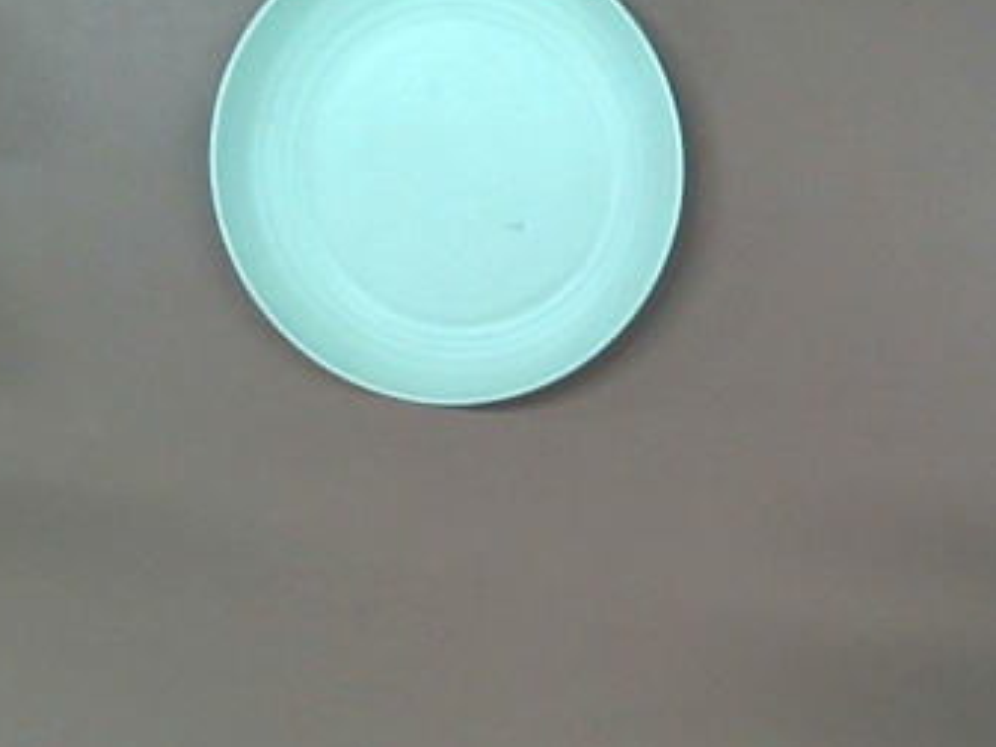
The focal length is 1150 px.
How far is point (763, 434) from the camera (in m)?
0.59
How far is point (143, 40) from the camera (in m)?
0.57
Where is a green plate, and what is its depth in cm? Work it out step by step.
Position in the image: (449, 164)
Endpoints: (208, 164), (686, 164)
Apparent size = 686 - 208 = 478 px
True size ≈ 23.0 cm
Distance from the camera = focal length * true size / apparent size = 1150 * 23.0 / 478 = 55.3 cm
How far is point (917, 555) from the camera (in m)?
0.59
